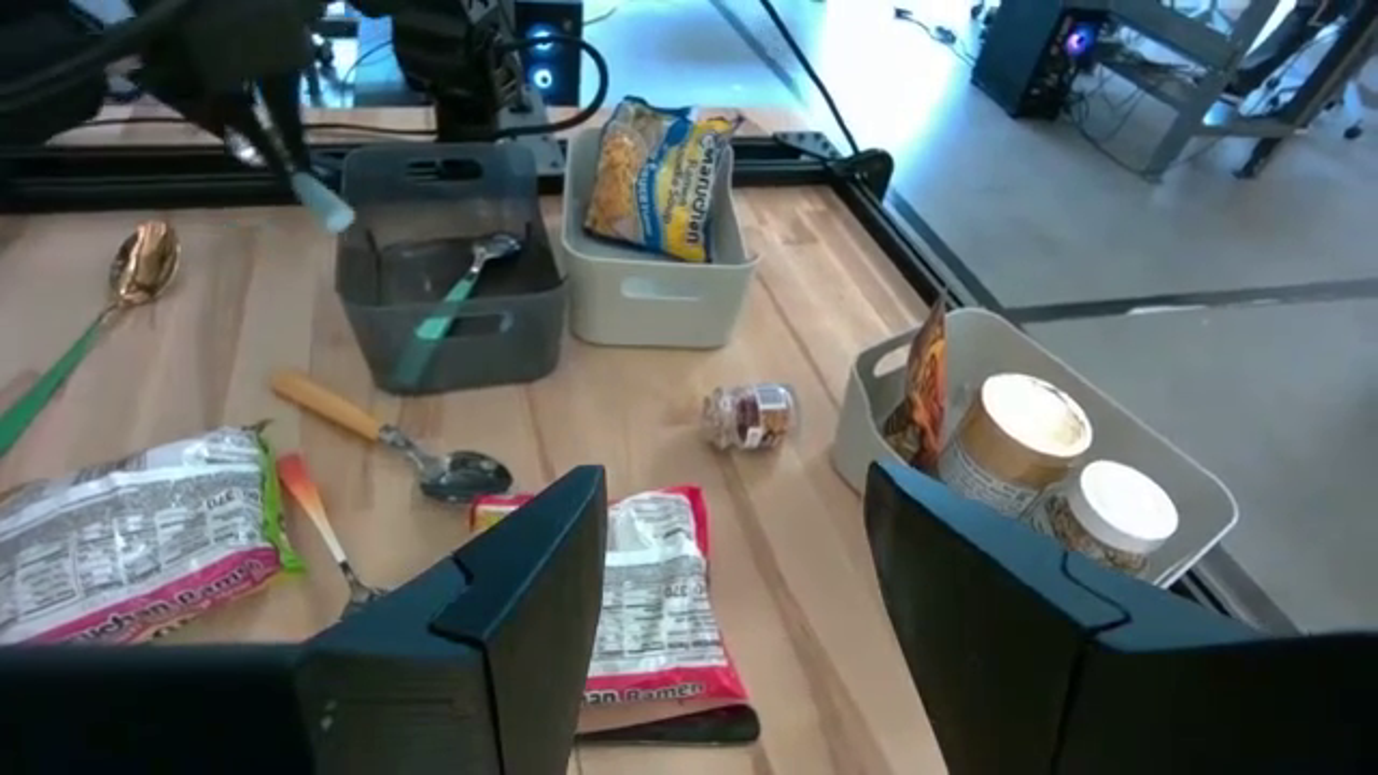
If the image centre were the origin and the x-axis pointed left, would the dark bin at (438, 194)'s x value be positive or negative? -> positive
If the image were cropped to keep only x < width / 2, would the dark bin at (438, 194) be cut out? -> no
